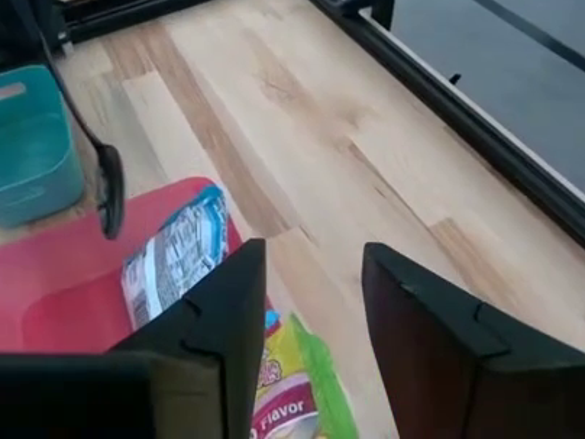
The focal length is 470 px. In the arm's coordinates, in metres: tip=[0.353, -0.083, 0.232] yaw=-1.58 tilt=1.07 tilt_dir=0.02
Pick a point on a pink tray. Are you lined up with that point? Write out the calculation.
Pink tray: at (38, 287)
Where the gripper would land, going straight down: (310, 424)
Gap right in the picture ~ -0.205 m
Gap up in the picture ~ 0.120 m
Picture right, in the arm's axes = (cos(yaw), sin(yaw)) = (cos(-1.58), sin(-1.58)) = (-0.009, -1.000)
Picture up, in the arm's axes = (-sin(yaw), cos(yaw)) = (1.000, -0.009)
Move = gap right * picture right + gap up * picture up = -0.205 * (-0.009, -1.000) + 0.120 * (1.000, -0.009) = (0.122, 0.204) m
New position = tip + move = (0.353, -0.083) + (0.122, 0.204) = (0.475, 0.121) m
Length of the move = sqrt(0.122**2 + 0.204**2) = 0.238 m
Lined up (within 0.02 m)? 0.238 >= 0.02, so no
